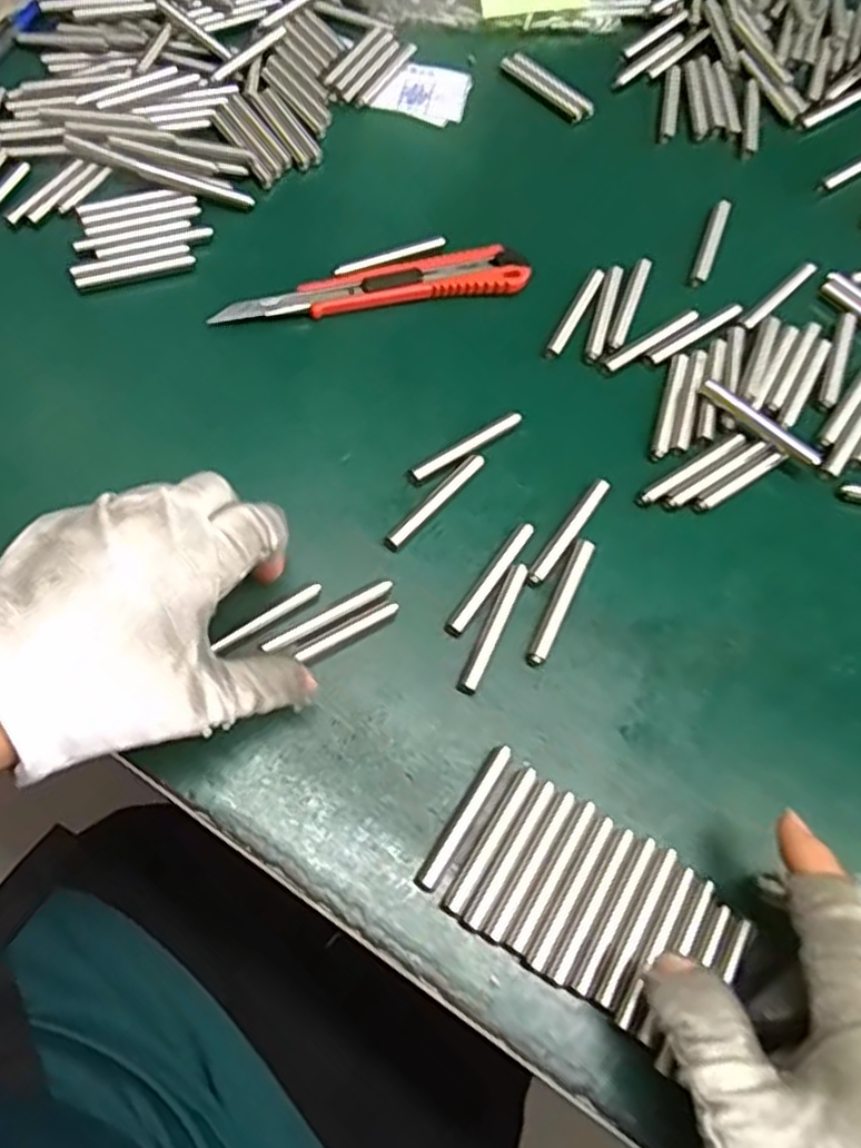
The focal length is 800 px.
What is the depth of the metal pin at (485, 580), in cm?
32.8
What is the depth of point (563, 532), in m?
0.334
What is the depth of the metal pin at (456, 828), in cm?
29.0
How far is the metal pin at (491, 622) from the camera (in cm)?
31.9
